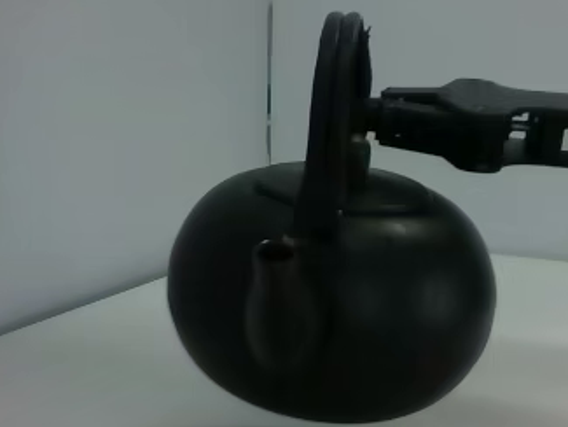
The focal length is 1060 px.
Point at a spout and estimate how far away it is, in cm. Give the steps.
Pixel: (284, 310)
Edges: (284, 240), (284, 371)
Size in the image = 371 - 240 = 131 px
Real size ≈ 4.7 cm
Depth = focal length × real size / size in the image = 1060 × 4.7 / 131 = 38.0 cm
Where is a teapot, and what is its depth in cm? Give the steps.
Pixel: (331, 286)
Edges: (247, 171), (486, 339)
Size in the image = √((486 - 247)² + (339 - 171)²) = 292 px
Real size ≈ 10.9 cm
Depth = focal length × real size / size in the image = 1060 × 10.9 / 292 = 39.6 cm
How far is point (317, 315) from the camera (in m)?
0.363
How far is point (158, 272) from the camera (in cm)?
83.3
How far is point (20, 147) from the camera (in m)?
0.680
